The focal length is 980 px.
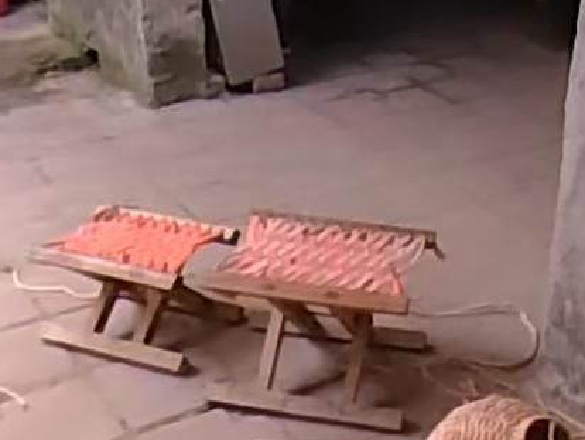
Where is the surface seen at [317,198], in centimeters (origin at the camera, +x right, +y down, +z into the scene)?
(6.7, -5.6, 262.1)

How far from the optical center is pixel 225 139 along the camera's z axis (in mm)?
2902

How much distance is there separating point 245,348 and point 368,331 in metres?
0.233

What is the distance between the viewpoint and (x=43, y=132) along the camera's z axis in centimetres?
283.3

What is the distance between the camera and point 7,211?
2412 mm

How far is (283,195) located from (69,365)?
1.020 meters

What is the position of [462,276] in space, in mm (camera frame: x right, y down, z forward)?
(444, 147, 2527)

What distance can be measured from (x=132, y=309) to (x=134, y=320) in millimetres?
34

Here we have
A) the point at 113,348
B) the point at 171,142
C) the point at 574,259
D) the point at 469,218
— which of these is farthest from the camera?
the point at 171,142

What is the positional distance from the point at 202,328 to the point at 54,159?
37.74 inches

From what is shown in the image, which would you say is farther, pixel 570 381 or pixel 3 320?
pixel 3 320

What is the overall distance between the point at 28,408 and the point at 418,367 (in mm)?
653

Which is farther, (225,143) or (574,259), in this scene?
(225,143)

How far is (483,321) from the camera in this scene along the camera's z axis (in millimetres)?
1863

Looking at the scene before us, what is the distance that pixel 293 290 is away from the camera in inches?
57.94

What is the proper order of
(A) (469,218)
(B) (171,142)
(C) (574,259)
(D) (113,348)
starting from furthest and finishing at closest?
(B) (171,142) > (A) (469,218) > (D) (113,348) > (C) (574,259)

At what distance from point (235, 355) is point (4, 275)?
0.607 m

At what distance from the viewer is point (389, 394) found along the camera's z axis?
1.619 meters

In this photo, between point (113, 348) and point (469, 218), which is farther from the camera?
point (469, 218)

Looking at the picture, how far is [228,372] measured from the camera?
165.0 centimetres

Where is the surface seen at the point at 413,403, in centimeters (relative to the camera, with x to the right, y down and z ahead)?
(20.1, 30.7, 161.5)

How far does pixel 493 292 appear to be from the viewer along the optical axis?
2462mm

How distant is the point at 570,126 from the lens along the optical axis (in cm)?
146.0
